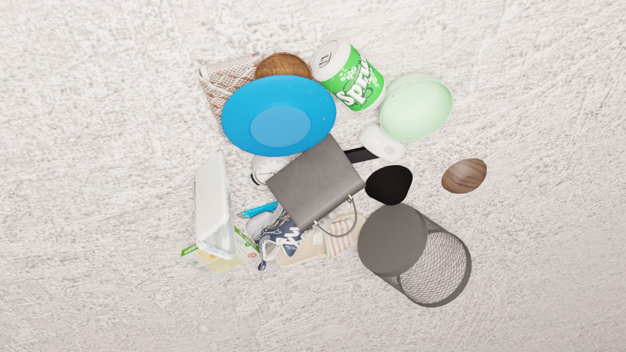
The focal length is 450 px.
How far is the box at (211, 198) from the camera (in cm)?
94.5
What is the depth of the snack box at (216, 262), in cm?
120.0
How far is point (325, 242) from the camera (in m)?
1.141
